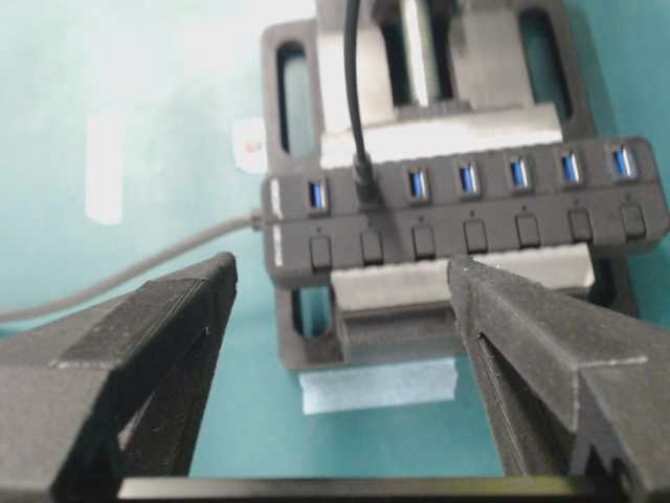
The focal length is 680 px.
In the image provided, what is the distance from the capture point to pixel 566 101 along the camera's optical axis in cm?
34.4

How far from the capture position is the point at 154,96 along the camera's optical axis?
369mm

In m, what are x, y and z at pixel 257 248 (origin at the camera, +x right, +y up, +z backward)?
(-0.037, 0.006, -0.337)

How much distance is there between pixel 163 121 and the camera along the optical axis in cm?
36.4

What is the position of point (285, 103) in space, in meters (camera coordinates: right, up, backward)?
(-0.024, 0.084, -0.361)

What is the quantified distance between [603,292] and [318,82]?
17.1cm

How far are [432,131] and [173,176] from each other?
14.1cm

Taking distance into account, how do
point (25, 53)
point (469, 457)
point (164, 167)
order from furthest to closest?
point (25, 53) > point (164, 167) > point (469, 457)

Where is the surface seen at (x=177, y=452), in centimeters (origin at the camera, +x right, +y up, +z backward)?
(-2.9, -3.6, -12.7)

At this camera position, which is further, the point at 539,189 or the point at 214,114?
the point at 214,114

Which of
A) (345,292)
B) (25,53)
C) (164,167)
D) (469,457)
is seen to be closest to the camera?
(345,292)

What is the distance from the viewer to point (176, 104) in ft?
1.202

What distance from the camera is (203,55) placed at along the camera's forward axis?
0.374 meters

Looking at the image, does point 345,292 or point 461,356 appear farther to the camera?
point 461,356

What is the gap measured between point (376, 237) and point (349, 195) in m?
0.022

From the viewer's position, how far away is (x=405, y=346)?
10.98 inches

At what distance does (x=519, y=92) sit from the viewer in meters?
0.319

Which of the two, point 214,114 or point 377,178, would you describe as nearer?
point 377,178

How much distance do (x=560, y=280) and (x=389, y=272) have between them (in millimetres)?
65

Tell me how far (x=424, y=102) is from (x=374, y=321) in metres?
0.103

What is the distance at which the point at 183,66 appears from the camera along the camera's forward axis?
1.225 feet

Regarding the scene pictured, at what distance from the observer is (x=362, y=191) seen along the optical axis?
0.275m

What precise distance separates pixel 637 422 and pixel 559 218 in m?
0.204
